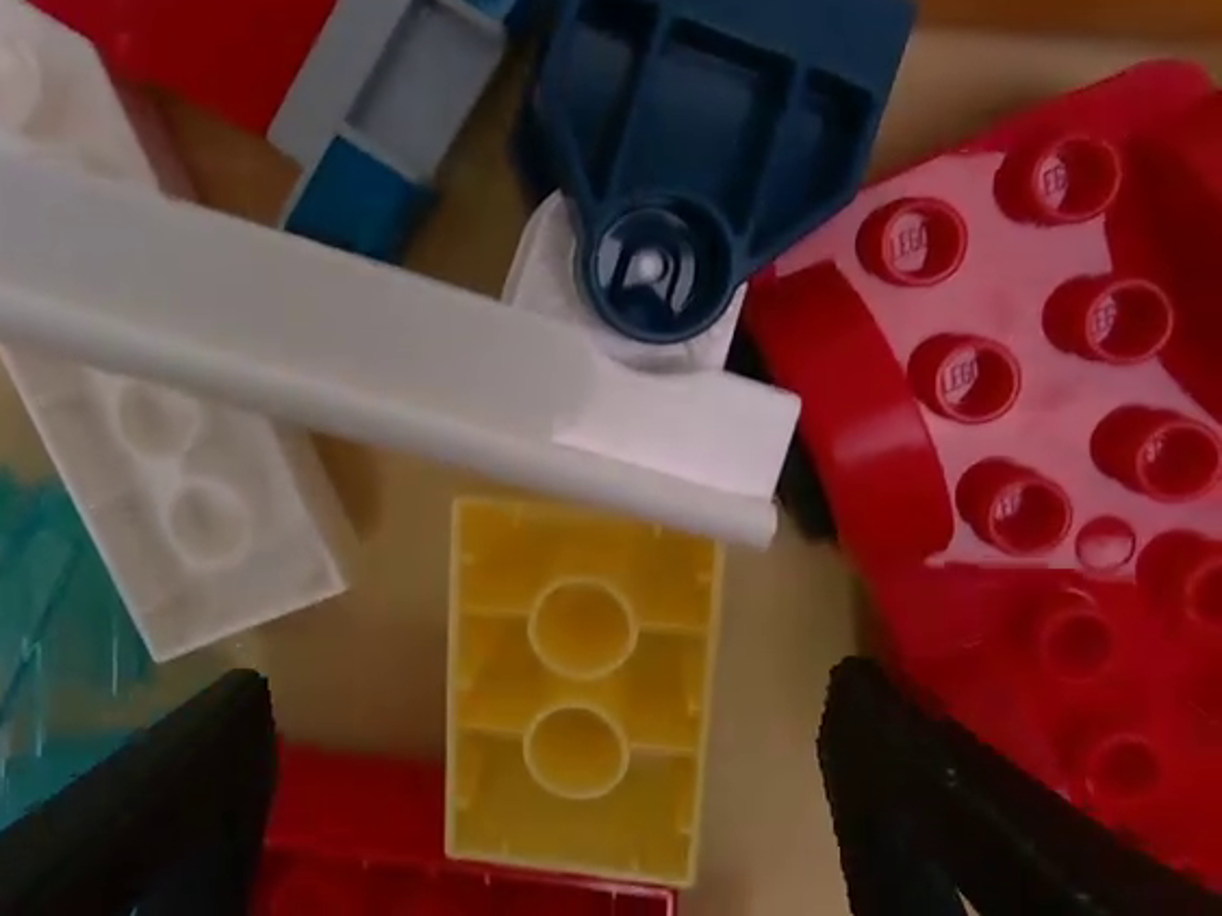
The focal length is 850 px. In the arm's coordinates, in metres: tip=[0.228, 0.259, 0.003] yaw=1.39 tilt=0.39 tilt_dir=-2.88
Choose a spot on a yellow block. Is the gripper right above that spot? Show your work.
Yellow block: at (580, 689)
Where the gripper would land: (563, 677)
Offset right in the image ~ 0.002 m
Offset up in the image ~ -0.002 m
Image right, in the arm's axes = (cos(yaw), sin(yaw)) = (cos(1.39), sin(1.39)) = (0.180, 0.984)
Image up, in the arm's axes = (-sin(yaw), cos(yaw)) = (-0.984, 0.180)
Move = offset right * image right + offset up * image up = 0.002 * (0.180, 0.984) + (-0.002) * (-0.984, 0.180) = (0.002, 0.002) m
Target = tip + move = (0.228, 0.259) + (0.002, 0.002) = (0.230, 0.261) m
Length of the move = sqrt(0.002**2 + 0.002**2) = 0.003 m
Lined up (within 0.02 m)? 0.003 < 0.02, so yes
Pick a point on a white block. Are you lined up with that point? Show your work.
White block: at (159, 461)
Where the gripper would land: (563, 677)
Offset right in the image ~ -0.055 m
Offset up in the image ~ 0.025 m
Image right, in the arm's axes = (cos(yaw), sin(yaw)) = (cos(1.39), sin(1.39)) = (0.180, 0.984)
Image up, in the arm's axes = (-sin(yaw), cos(yaw)) = (-0.984, 0.180)
Move = offset right * image right + offset up * image up = -0.055 * (0.180, 0.984) + 0.025 * (-0.984, 0.180) = (-0.035, -0.050) m
Target = tip + move = (0.228, 0.259) + (-0.035, -0.050) = (0.193, 0.209) m
Length of the move = sqrt((-0.035)**2 + (-0.050)**2) = 0.061 m
Lined up (within 0.02 m)? 0.061 >= 0.02, so no
